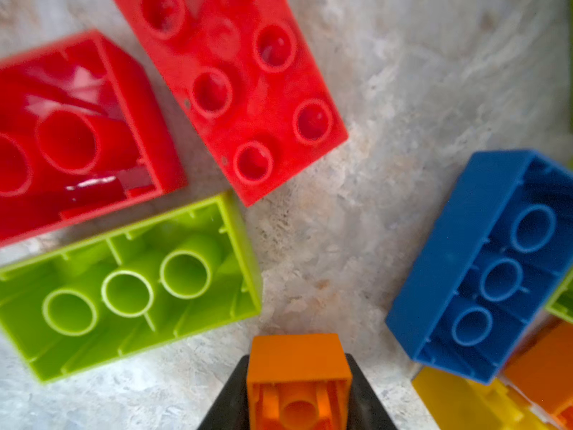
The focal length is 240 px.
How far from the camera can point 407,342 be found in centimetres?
7.6

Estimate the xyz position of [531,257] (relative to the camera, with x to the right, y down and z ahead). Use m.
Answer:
(0.078, 0.013, 0.074)

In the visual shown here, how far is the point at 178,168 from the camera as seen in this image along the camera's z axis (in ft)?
0.243

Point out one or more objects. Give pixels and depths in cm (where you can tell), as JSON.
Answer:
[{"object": "small orange brick", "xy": [297, 350]}, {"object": "upturned lime brick", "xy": [123, 290], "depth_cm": 7.0}, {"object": "blue brick", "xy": [496, 261], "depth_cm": 6.9}]

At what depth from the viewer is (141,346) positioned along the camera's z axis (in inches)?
2.69

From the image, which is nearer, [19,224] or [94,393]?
[19,224]

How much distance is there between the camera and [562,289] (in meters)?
0.070

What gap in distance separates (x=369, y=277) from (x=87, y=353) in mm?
95

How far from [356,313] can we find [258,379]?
0.143 ft

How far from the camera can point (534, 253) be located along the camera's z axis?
7.3cm

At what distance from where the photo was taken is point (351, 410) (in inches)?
2.74

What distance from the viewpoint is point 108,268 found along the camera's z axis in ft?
0.250

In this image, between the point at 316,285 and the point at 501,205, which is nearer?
the point at 501,205

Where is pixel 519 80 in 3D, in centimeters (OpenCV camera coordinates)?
(7.7, -4.1, 7.9)

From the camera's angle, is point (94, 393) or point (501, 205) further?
point (94, 393)

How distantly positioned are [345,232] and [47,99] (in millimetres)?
94

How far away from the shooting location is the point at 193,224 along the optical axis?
8.0cm

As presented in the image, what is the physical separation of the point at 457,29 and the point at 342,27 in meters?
0.036
